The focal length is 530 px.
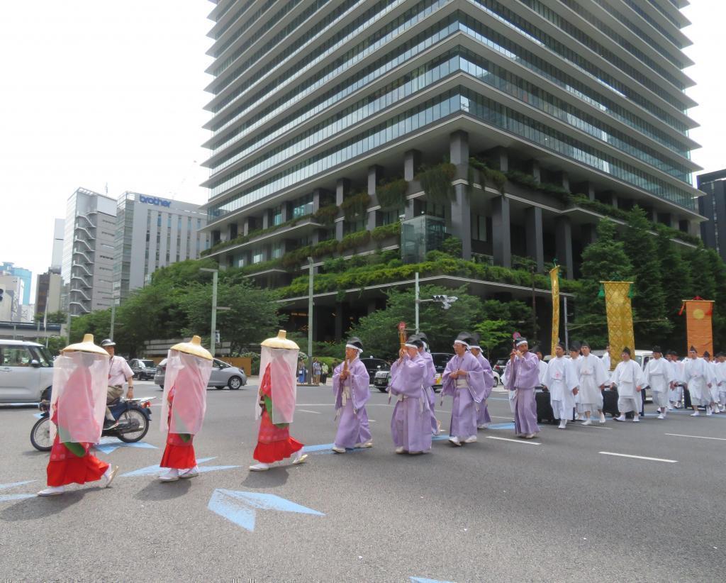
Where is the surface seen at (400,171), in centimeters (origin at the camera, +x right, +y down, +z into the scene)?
(351, -1106, 4897)

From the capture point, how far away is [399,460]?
792 cm

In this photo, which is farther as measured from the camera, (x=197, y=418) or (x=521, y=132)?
(x=521, y=132)

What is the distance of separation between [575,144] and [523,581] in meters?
52.7

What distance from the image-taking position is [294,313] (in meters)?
56.4

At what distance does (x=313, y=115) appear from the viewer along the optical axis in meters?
55.4

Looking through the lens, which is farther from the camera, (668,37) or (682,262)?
(668,37)

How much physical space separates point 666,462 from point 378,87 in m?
45.2

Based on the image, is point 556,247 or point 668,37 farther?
point 668,37

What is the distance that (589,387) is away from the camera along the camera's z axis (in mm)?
13188

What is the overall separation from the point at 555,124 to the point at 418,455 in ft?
150

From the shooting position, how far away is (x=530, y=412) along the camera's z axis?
10.3m

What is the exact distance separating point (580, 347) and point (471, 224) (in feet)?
113

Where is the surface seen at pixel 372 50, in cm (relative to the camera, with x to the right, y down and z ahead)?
(88, -2229, 4884)

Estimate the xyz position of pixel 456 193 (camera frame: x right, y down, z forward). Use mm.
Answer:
(7199, -7582, 40844)

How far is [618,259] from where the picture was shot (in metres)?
40.4

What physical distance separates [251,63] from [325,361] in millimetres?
47154

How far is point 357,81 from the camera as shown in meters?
51.0

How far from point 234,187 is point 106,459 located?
63.3 metres

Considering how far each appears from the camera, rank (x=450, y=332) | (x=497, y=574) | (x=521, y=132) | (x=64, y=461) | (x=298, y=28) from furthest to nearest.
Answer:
(x=298, y=28)
(x=521, y=132)
(x=450, y=332)
(x=64, y=461)
(x=497, y=574)

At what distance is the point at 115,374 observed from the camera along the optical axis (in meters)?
9.11

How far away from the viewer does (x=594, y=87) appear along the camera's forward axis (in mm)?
52938

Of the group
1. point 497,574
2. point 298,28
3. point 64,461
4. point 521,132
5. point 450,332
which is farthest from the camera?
point 298,28
